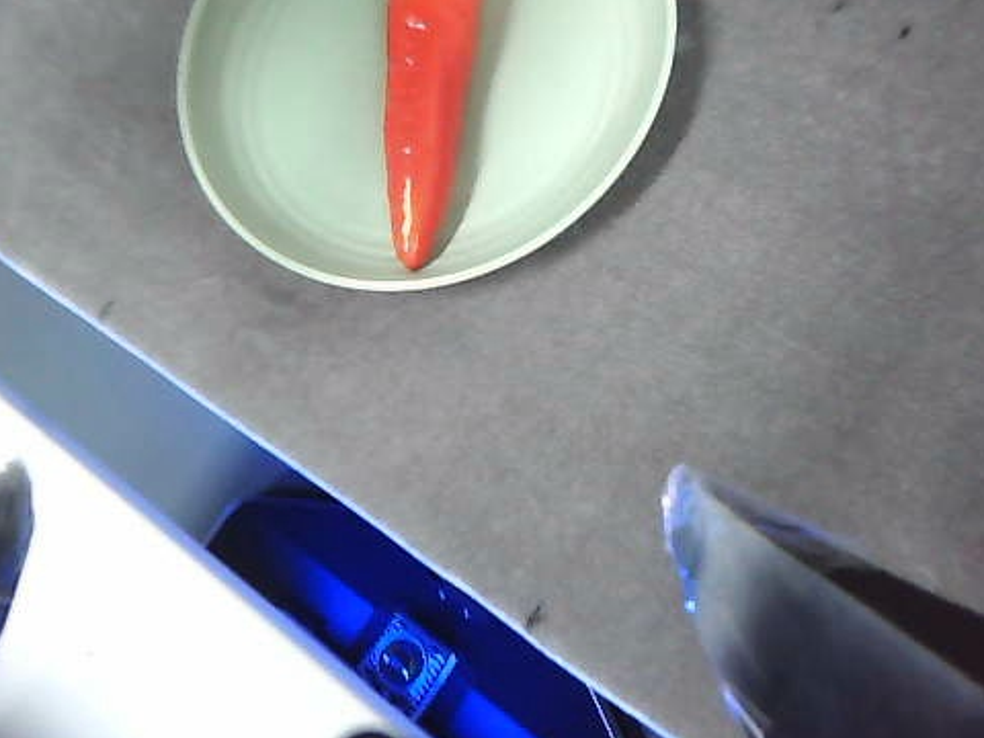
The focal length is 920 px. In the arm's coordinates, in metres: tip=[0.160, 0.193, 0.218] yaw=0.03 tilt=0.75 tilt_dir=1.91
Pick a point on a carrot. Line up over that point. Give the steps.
Carrot: pixel (425, 50)
Going straight down, the gripper lands at: (511, 578)
Gap right in the image ≈ -0.017 m
Gap up in the image ≈ 0.188 m
Image right, in the arm's axes = (cos(yaw), sin(yaw)) = (cos(0.03), sin(0.03)) = (1.000, 0.030)
Image up, in the arm's axes = (-sin(yaw), cos(yaw)) = (-0.030, 1.000)
Move = gap right · image right + gap up · image up = -0.017 · (1.000, 0.030) + 0.188 · (-0.030, 1.000) = (-0.023, 0.187) m
Target = tip + move = (0.160, 0.193) + (-0.023, 0.187) = (0.137, 0.380) m
Length of the move = √((-0.023)² + 0.187²) = 0.188 m
Lined up before moving (within 0.02 m)? 0.188 ≥ 0.02, so no
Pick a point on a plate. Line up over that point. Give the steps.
Plate: pixel (587, 95)
Going straight down, the gripper lands at: (511, 578)
Gap right in the image ≈ 0.039 m
Gap up in the image ≈ 0.180 m
Image right, in the arm's axes = (cos(yaw), sin(yaw)) = (cos(0.03), sin(0.03)) = (1.000, 0.030)
Image up, in the arm's axes = (-sin(yaw), cos(yaw)) = (-0.030, 1.000)
Move = gap right · image right + gap up · image up = 0.039 · (1.000, 0.030) + 0.180 · (-0.030, 1.000) = (0.034, 0.181) m
Target = tip + move = (0.160, 0.193) + (0.034, 0.181) = (0.194, 0.374) m
Length of the move = √(0.034² + 0.181²) = 0.184 m
Lined up before moving (within 0.02 m)? 0.184 ≥ 0.02, so no
